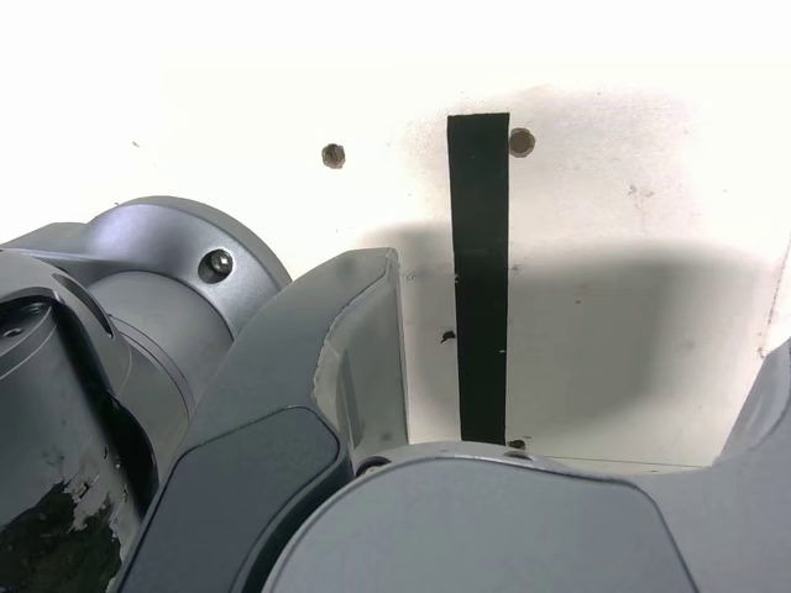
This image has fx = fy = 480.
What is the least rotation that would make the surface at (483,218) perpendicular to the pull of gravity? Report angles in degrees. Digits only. 0
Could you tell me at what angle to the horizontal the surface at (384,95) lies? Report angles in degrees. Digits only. 0
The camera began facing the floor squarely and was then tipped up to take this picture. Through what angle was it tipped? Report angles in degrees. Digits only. 30
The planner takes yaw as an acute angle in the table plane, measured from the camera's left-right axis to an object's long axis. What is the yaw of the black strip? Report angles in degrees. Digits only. 85
